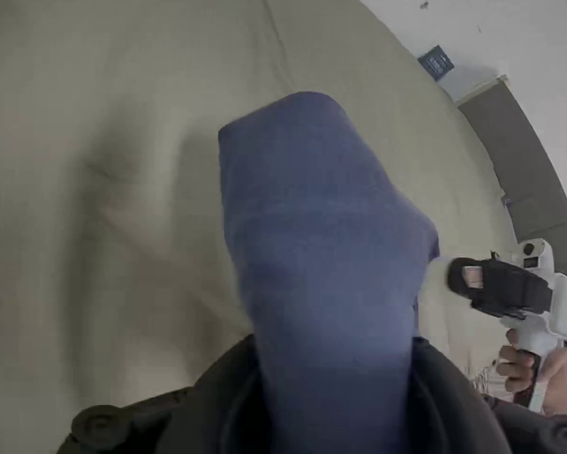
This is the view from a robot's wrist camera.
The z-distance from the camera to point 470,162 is 0.727 m.
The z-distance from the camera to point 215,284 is 0.152 m.
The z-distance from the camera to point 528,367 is 0.187 m.
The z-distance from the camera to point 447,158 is 0.545 m.
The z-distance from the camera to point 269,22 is 0.268 m.
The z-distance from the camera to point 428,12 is 0.767 m.
